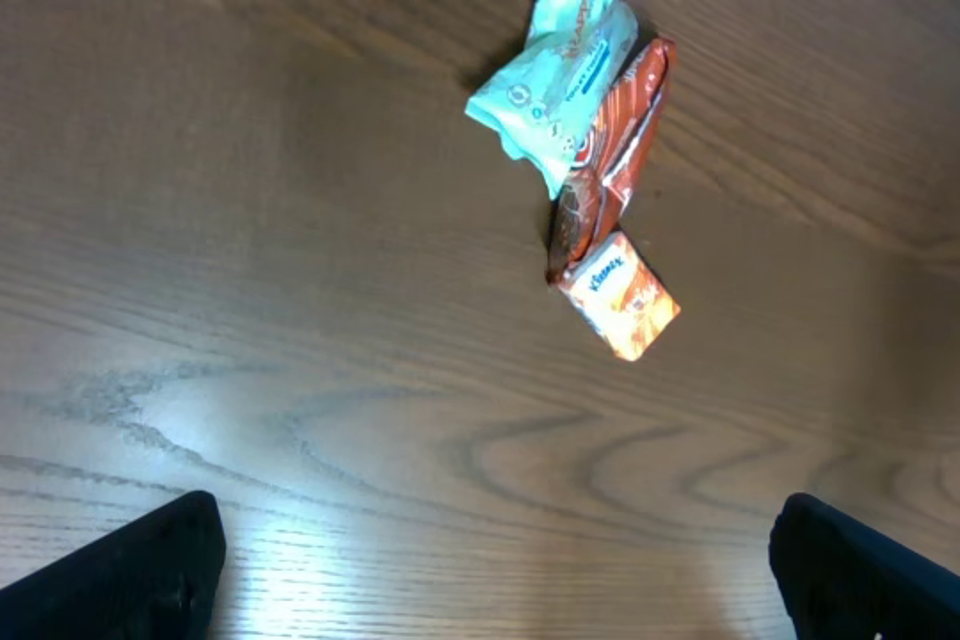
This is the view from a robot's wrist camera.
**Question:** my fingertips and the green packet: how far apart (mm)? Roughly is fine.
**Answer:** 286

